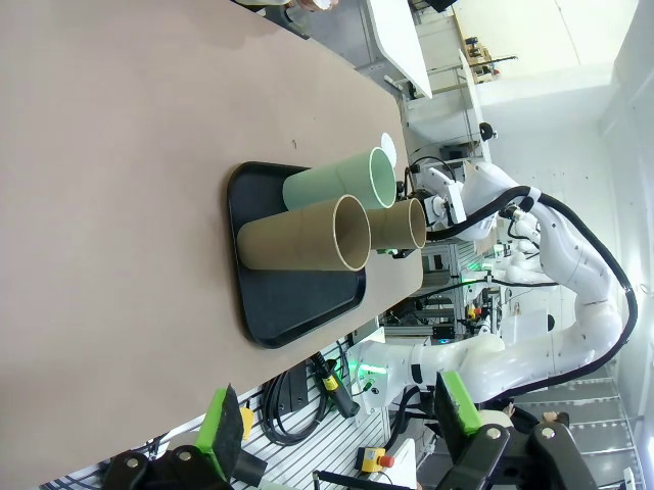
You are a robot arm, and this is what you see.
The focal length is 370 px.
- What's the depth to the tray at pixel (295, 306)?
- Roughly 570 mm from the viewpoint.
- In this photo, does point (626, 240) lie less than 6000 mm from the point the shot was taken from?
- yes
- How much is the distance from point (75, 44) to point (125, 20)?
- Straight line: 79 mm.
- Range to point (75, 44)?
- About 287 mm.
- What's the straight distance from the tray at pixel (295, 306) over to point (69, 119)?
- Just about 412 mm.
